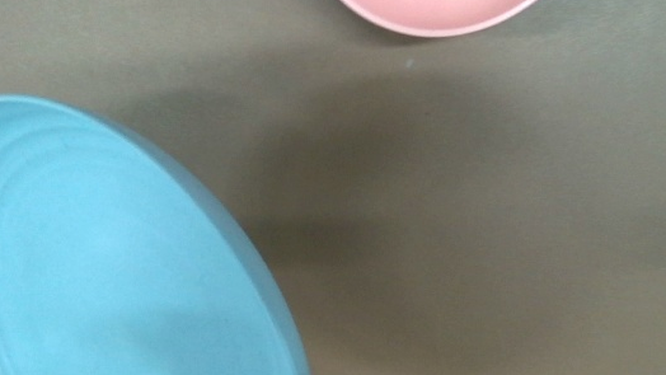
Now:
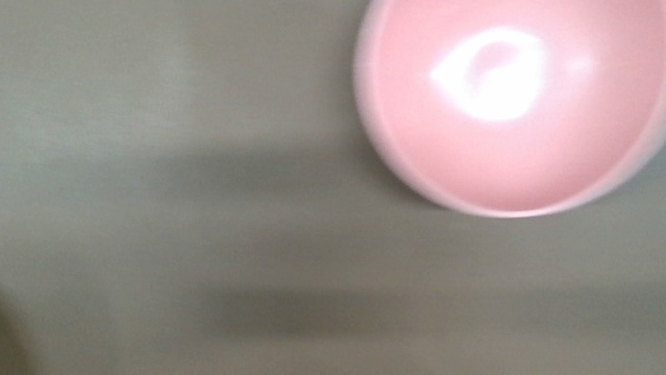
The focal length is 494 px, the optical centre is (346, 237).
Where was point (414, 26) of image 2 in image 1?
out of view
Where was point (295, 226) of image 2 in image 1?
[244, 71]
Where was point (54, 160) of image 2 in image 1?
[1, 12]
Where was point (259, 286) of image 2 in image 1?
[216, 135]
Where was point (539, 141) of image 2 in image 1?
out of view
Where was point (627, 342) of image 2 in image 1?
[572, 177]
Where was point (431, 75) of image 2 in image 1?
out of view
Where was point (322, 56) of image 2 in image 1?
out of view
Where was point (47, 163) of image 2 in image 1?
out of view
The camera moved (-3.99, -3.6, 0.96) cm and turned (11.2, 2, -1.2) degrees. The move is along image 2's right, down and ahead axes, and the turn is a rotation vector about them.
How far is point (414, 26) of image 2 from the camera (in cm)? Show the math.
Same point in image 1: out of view, so can't triangulate
Depth by eye ≈ 23.5 cm
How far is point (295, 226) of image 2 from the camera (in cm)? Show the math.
Same point in image 1: (244, 71)
Lens distortion: small
With the camera's turn undone = (244, 71) rotated by (-11.2, -2, 1.2) degrees = (233, 170)
Disparity in x = 233 - 295 = -62 px
Pixels from centre = 233 - 346 = -113 px
Depth = (focal length * move right - pixels from centre * move ahead) / disparity = (494 * (-3.99) - (-113) * 0.96) / (-62) = (-1971.06 - (-108.48)) / (-62) = -1862.58 / (-62) = 30.0 cm
